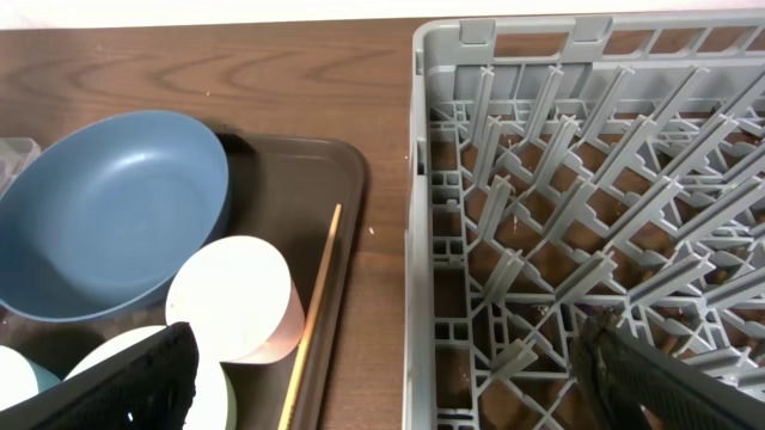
<question>I need to know whether the brown serving tray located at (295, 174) is less than 20 cm from the hand's fingertips. Write 1 for yes and 0 for no.</question>
<answer>0</answer>
<question>Would a 48 cm advance of the TCP along its approach vector fall short of the chopstick? Write 1 for yes and 0 for no.</question>
<answer>0</answer>
<question>left shift needed to align gripper with the chopstick? Write 1 for yes and 0 for no.</question>
<answer>1</answer>
